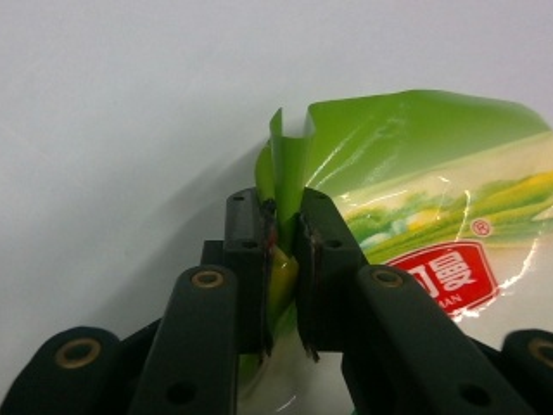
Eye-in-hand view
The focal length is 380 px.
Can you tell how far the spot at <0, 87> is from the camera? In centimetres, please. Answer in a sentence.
It's roughly 13.1 cm from the lens.
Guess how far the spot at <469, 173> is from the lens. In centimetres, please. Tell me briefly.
Roughly 11.3 cm.
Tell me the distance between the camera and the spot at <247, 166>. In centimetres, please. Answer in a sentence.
I'd say 13.5 cm.
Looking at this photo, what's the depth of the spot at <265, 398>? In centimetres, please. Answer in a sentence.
The depth is 9.2 cm.
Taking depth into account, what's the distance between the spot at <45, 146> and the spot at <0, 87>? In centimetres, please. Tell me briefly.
3.3 cm or so.
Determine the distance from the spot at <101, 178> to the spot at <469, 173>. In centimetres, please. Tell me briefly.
Around 11.6 cm, point to point.
